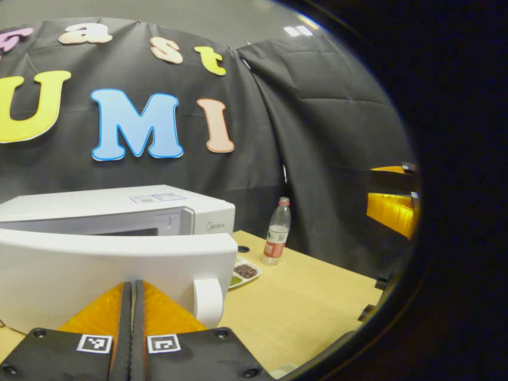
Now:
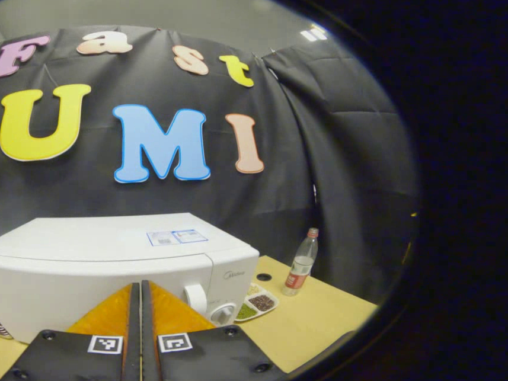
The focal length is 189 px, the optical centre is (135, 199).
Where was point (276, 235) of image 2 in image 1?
[249, 212]
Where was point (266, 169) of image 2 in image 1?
[236, 149]
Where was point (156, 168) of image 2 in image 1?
[132, 147]
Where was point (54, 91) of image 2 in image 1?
[35, 77]
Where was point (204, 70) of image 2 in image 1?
[179, 59]
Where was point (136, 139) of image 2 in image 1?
[112, 120]
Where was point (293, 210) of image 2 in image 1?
[264, 187]
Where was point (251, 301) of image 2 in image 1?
[234, 270]
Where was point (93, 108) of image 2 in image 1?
[72, 92]
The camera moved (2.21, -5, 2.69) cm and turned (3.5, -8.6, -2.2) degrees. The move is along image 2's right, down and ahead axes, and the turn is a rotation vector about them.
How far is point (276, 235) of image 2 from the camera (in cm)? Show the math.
Match in image 1: (249, 212)
Lens distortion: too large to triangulate
Depth ~ 69.7 cm
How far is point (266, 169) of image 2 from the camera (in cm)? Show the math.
Match in image 1: (236, 149)
Lens distortion: too large to triangulate
Depth ~ 72.4 cm
